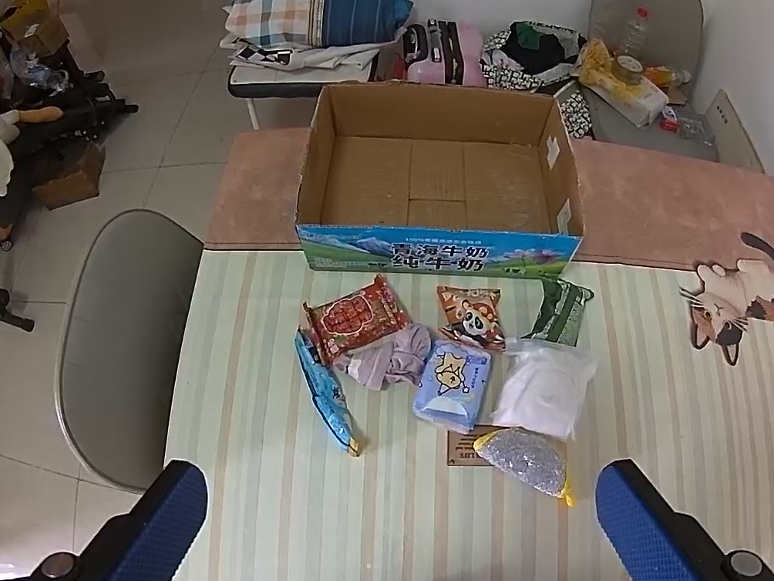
Prompt: Does the blue tissue pack near (x=453, y=390) measure less than 20 centimeters from side to side?
Response: Yes.

Prompt: Can you estimate how far the striped table near (x=667, y=417) is from the panda snack bag near (x=471, y=315)? I need it in cm. Roughly is fine.
Response: 29 centimeters.

Prompt: From the camera, how far is the green packet near (x=561, y=302)? I need it in cm. Roughly is fine.
Response: 55 centimeters.

Prompt: Width of the panda snack bag near (x=471, y=315) greater than 9.8 centimeters?
Response: No.

Prompt: Measure how far the red snack bag near (x=355, y=319) and the lilac cloth near (x=398, y=357) are from each other. I need it in cm. Roughly is fine.
Response: 7 centimeters.

Prompt: Checking: how far is the green packet near (x=561, y=302) from the white bag near (x=544, y=390)? I need it in cm. Roughly is fine.
Response: 12 centimeters.

